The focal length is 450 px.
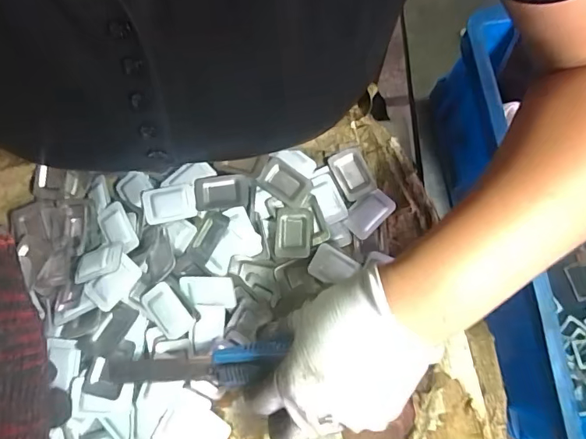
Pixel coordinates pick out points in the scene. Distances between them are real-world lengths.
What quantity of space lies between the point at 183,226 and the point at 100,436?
160 millimetres

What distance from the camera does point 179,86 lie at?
0.804 ft

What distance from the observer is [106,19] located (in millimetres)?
214

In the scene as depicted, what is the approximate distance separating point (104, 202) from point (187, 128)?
4.97 inches

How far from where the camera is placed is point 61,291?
0.34 meters

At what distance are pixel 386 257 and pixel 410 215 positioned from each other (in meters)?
0.04

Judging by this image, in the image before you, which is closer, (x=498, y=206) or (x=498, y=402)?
(x=498, y=206)

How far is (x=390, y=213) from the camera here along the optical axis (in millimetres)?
348

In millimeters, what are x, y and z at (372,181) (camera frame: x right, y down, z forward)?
(62, -30, 353)

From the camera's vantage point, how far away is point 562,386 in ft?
1.36

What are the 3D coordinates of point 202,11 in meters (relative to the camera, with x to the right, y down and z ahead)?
(-0.043, -0.099, 0.213)

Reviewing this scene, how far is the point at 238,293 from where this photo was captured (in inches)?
12.84

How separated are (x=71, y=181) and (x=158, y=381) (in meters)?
0.18

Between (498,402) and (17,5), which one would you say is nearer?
(17,5)

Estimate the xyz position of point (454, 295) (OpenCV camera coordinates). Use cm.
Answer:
(8.5, 4.0, 23.7)

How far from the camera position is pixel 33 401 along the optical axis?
243mm

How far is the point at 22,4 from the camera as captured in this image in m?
0.20

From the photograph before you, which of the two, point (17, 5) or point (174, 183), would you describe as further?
point (174, 183)

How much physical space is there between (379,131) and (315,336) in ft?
0.58

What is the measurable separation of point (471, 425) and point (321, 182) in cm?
20.5

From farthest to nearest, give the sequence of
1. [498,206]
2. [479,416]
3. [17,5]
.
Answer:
[479,416] > [498,206] > [17,5]

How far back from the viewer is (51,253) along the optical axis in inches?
13.72

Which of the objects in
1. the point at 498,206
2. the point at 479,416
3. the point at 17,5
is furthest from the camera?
the point at 479,416
